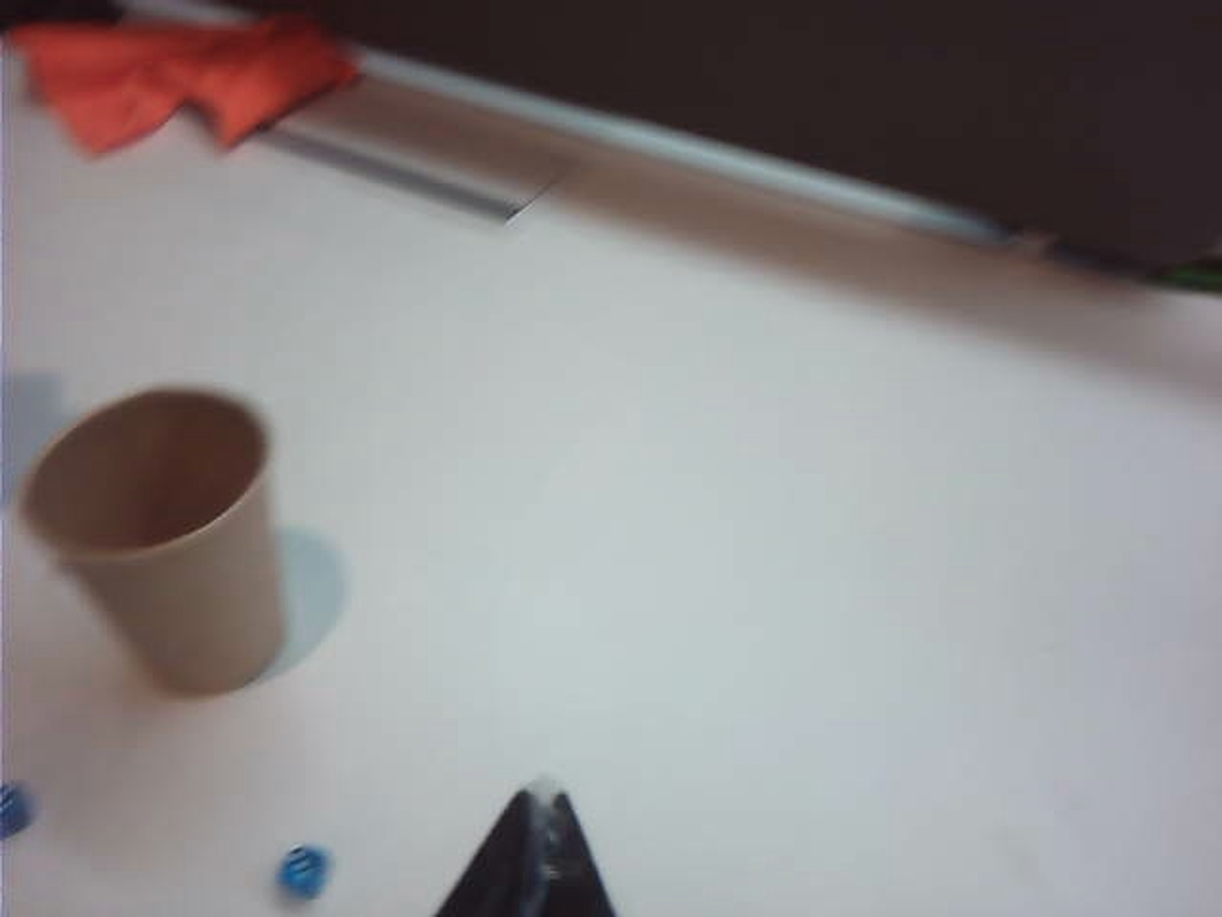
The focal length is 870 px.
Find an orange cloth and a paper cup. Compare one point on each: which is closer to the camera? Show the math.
Orange cloth: at (117, 81), depth ≈ 66.0 cm
Paper cup: at (146, 497), depth ≈ 32.2 cm
Comparison: 32.2 < 66.0
Closer: paper cup
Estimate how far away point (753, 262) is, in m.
0.562
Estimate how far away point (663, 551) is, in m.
0.389
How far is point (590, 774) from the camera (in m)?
0.314
